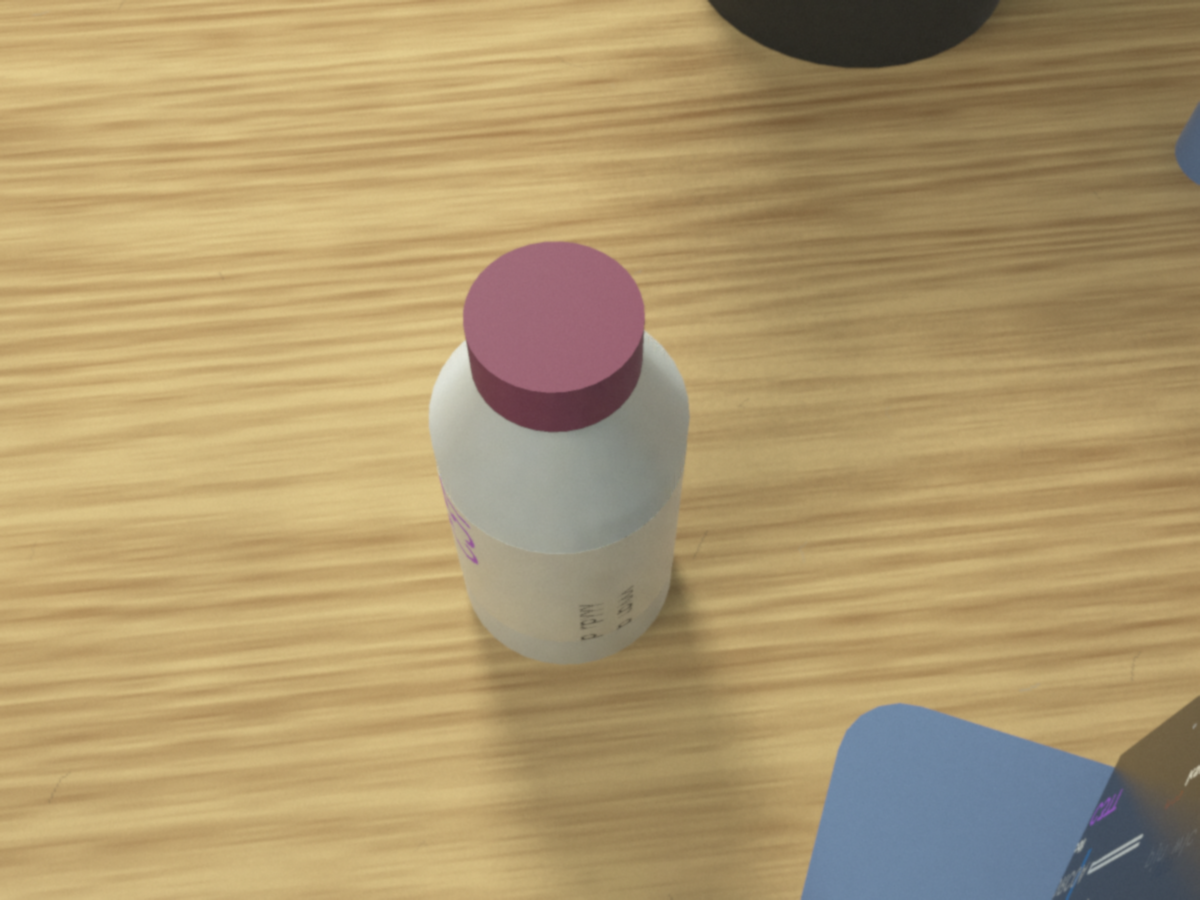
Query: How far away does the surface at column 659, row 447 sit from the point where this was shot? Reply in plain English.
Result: Close to 23.0 centimetres.
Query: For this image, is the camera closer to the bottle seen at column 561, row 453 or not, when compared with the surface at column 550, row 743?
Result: Yes.
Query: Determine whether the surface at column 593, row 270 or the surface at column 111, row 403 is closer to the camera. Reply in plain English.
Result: Looks like the surface at column 593, row 270.
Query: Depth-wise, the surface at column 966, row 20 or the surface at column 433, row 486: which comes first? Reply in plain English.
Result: Pretty sure it's the surface at column 433, row 486.
